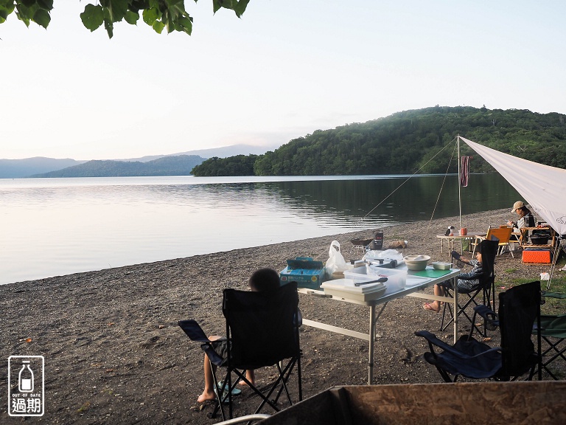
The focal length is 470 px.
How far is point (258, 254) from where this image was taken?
11.8 metres

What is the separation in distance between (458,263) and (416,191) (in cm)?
4110

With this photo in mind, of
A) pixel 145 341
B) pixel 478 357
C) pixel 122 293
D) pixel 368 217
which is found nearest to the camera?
pixel 478 357

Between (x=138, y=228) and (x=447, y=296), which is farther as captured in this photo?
(x=138, y=228)

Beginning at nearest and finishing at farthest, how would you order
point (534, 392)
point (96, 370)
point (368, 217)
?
point (534, 392), point (96, 370), point (368, 217)

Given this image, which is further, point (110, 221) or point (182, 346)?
point (110, 221)

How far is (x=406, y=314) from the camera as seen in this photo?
5.52m

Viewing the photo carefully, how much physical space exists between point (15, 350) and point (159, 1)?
149 inches

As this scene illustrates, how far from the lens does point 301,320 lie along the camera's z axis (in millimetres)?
3137

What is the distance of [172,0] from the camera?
2.56 meters

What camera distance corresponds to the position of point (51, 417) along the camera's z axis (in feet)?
10.6

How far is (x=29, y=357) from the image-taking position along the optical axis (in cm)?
448

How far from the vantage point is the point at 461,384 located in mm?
1106

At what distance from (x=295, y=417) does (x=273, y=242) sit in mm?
15444

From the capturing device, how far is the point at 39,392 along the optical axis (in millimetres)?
3664

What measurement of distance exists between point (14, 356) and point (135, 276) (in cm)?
456

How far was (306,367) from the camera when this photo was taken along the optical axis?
13.2 ft

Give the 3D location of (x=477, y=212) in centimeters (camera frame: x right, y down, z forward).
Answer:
(1069, -2, 2583)

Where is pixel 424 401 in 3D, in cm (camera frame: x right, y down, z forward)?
(34, 45, 111)

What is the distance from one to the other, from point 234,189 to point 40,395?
195ft

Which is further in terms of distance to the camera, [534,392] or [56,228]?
[56,228]

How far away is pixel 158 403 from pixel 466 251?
8.94 metres

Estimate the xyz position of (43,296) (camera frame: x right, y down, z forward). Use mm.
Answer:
(-3818, 1347, 7492)
